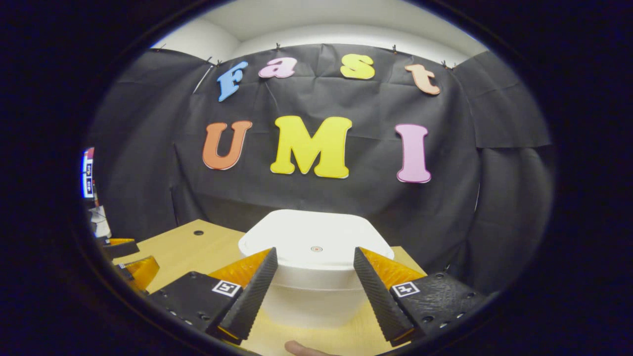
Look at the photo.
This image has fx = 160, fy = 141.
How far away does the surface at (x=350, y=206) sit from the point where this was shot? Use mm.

approx. 646 millimeters

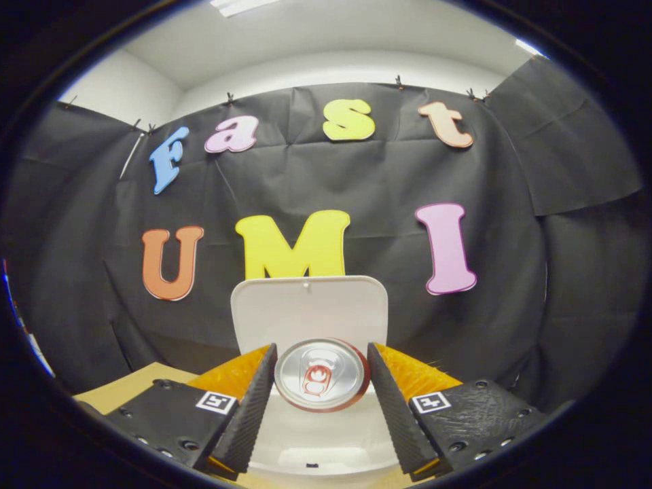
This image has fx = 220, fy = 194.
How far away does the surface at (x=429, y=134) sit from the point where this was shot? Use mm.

approx. 625 millimeters

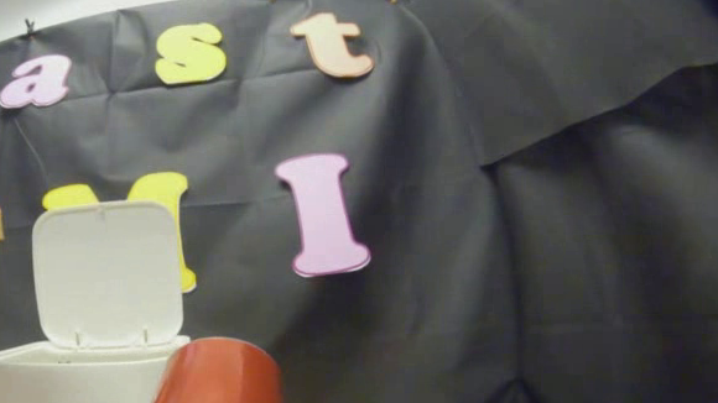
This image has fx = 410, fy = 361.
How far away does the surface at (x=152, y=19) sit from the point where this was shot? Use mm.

approx. 974 millimeters

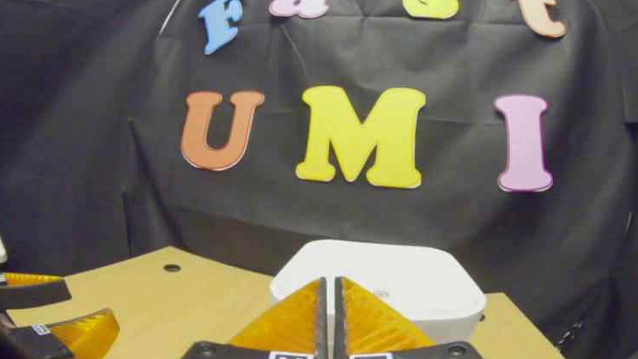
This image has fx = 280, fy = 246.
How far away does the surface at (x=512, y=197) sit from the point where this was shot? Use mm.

approx. 584 millimeters

